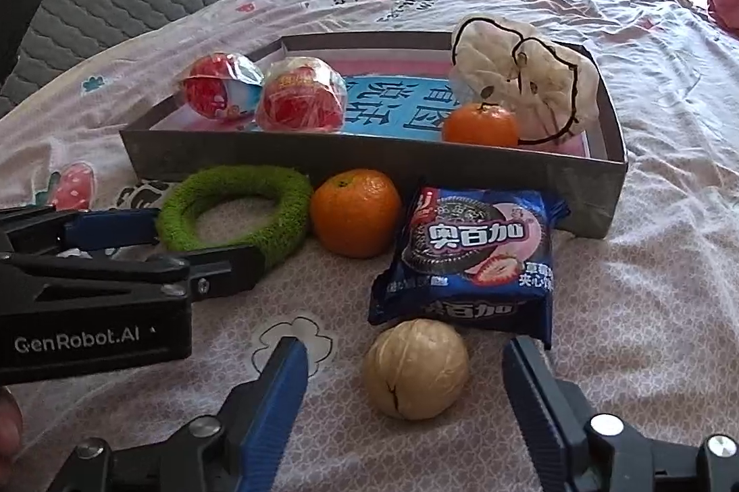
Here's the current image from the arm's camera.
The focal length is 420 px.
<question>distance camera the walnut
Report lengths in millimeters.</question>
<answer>About 115 millimetres.</answer>
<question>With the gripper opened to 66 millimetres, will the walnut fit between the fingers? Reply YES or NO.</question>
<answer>YES</answer>
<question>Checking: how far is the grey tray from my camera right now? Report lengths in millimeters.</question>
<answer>Maybe 182 millimetres.</answer>
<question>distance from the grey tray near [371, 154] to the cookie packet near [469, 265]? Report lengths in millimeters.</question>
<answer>About 74 millimetres.</answer>
